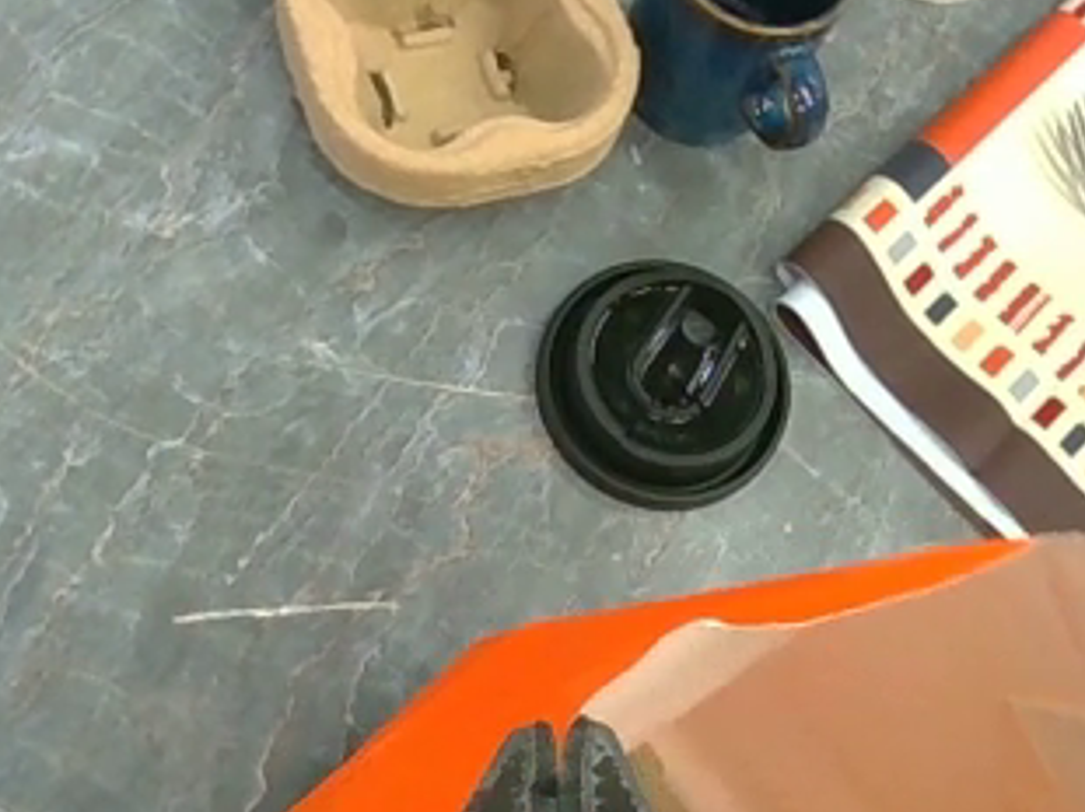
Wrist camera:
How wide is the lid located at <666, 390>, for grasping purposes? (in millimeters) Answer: 88 millimeters
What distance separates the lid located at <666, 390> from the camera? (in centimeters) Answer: 46.2 centimeters
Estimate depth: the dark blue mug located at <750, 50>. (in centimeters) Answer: 43.6 centimeters
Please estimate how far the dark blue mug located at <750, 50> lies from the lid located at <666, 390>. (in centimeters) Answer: 11.1 centimeters
